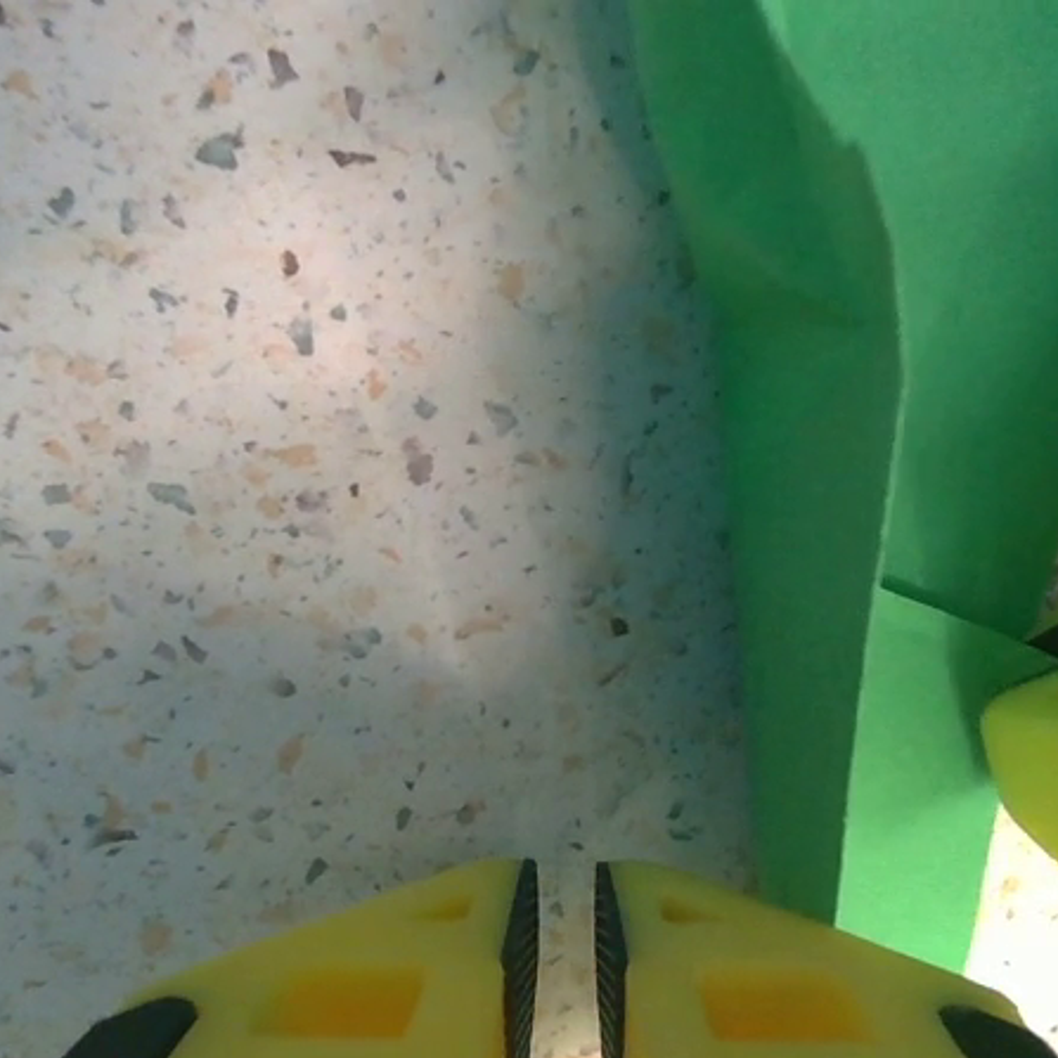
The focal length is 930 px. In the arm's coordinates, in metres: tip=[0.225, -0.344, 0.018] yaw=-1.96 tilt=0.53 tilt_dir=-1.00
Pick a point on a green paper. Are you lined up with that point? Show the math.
Green paper: pixel (914, 178)
Spot straight below the gripper: (548, 882)
Offset right in the picture ≈ 0.044 m
Offset up in the picture ≈ 0.078 m
Picture right, in the arm's axes = (cos(yaw), sin(yaw)) = (cos(-1.96), sin(-1.96)) = (-0.379, -0.925)
Picture up, in the arm's axes = (-sin(yaw), cos(yaw)) = (0.925, -0.379)
Move = offset right · picture right + offset up · picture up = 0.044 · (-0.379, -0.925) + 0.078 · (0.925, -0.379) = (0.055, -0.070) m
Goal = tip + move = (0.225, -0.344) + (0.055, -0.070) = (0.280, -0.414) m
Length of the move = √(0.055² + (-0.070)²) = 0.089 m
Lined up (within 0.02 m)? 0.089 ≥ 0.02, so no
